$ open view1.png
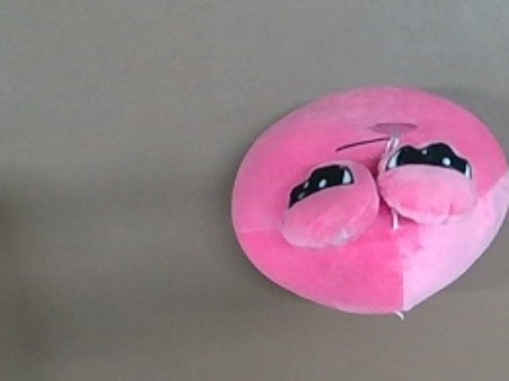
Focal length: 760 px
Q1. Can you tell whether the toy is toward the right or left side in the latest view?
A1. right

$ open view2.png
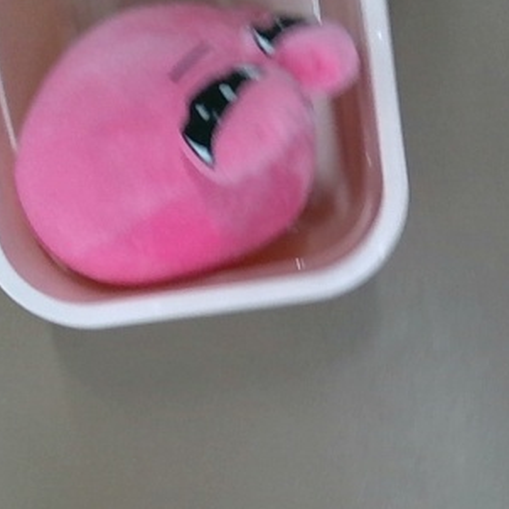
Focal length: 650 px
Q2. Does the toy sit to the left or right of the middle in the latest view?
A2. left

